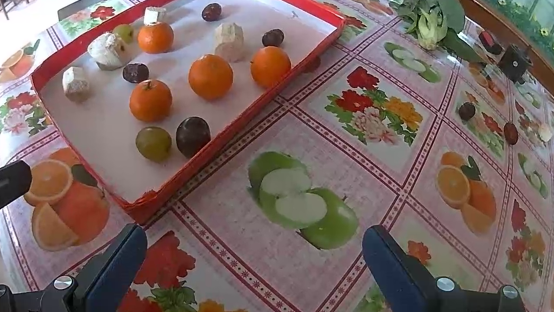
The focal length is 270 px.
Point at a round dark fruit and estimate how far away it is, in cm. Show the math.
Pixel: (192, 132)
Edges: (177, 148), (206, 122)
Apparent span = sqrt((206 - 177)^2 + (148 - 122)^2) = 39 px
Real span ≈ 2.6 cm
Distance from the camera = focal length * real span / apparent span = 270 * 2.6 / 39 = 18.0 cm
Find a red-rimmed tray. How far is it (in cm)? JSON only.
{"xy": [100, 128], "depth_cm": 19.2}
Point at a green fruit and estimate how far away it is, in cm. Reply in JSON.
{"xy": [337, 226], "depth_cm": 16.9}
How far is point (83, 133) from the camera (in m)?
0.188
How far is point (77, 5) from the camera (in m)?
0.859
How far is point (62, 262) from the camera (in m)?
0.130
